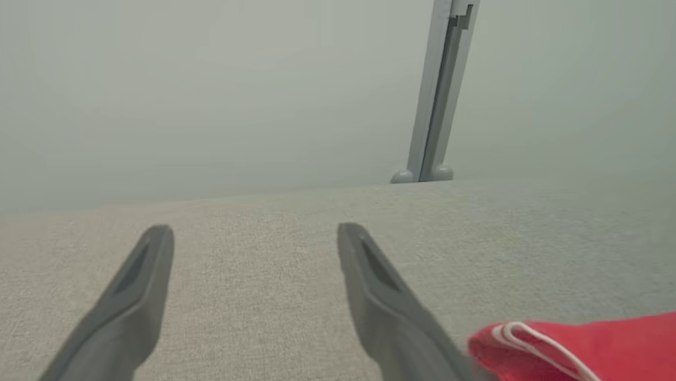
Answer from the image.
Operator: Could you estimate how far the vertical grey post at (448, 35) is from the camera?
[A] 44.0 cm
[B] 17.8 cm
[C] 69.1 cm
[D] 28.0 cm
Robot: [C]
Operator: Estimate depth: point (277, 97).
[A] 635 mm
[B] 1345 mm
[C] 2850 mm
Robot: [A]
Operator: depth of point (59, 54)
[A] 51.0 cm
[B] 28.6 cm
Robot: [A]
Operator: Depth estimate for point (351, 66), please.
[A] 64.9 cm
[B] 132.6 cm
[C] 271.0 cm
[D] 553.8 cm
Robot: [A]
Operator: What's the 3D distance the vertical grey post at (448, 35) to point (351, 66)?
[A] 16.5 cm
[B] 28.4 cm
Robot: [A]
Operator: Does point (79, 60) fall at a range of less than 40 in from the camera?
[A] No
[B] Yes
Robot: [B]
